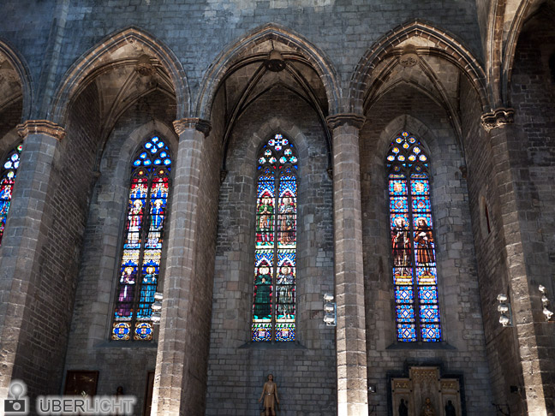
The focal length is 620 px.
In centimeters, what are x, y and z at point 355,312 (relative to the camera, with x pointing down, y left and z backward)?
(213, -158, -1253)

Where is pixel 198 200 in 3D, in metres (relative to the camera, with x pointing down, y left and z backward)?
(-0.17, 1.82, -14.12)

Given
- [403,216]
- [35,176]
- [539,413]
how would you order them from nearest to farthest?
[539,413]
[35,176]
[403,216]

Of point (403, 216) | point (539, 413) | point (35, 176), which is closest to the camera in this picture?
point (539, 413)

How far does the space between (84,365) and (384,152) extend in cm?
999

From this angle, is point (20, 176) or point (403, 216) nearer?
point (20, 176)

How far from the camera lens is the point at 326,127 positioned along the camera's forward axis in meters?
17.8

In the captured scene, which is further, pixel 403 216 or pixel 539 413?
pixel 403 216

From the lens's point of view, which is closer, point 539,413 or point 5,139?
point 539,413

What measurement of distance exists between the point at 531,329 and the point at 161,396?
7314 mm

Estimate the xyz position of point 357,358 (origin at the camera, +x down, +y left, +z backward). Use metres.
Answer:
(2.97, -1.58, -12.17)

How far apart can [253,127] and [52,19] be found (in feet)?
20.2

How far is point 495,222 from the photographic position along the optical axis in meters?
14.3

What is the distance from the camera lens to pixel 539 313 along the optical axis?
1193cm

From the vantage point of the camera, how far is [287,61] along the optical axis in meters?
17.2

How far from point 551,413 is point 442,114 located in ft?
30.0

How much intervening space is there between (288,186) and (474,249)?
5.38 metres

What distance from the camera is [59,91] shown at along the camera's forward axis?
603 inches

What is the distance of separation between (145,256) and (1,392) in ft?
17.8

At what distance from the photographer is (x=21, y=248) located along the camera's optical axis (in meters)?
13.7

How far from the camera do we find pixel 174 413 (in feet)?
39.8

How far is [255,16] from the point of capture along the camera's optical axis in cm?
1577

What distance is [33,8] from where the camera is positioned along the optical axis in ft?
53.7
